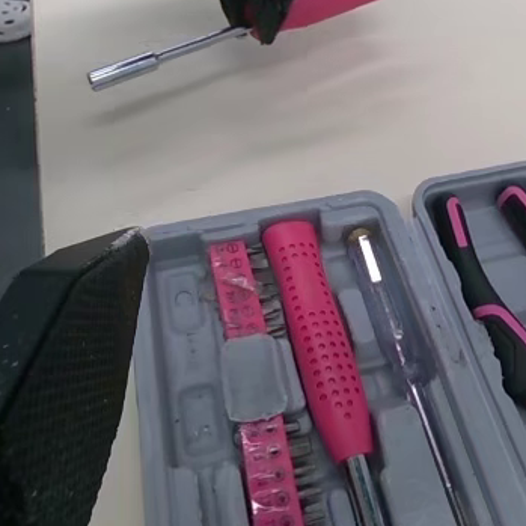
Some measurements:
I'm curious how wide the pink hammer handle at (318,335) is.
=> approx. 2.1 cm
What's the depth to the pink hammer handle at (318,335)?
=> approx. 23.0 cm
How much length does the pink hammer handle at (318,335) have?
=> approx. 9.9 cm
